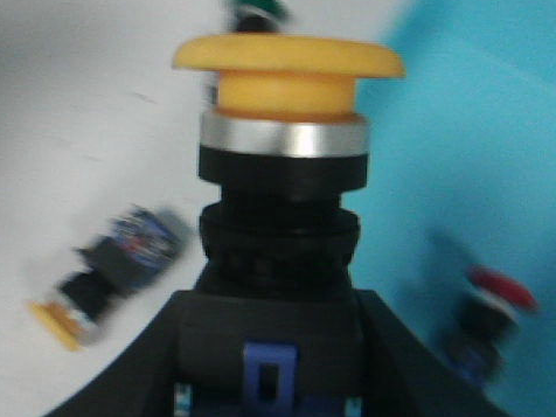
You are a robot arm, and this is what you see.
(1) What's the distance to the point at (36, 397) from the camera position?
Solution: 315mm.
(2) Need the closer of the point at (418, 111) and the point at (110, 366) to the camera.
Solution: The point at (110, 366).
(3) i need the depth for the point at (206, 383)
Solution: 93mm.
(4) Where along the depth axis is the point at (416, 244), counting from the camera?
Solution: 357mm.
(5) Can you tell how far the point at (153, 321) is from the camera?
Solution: 98mm.
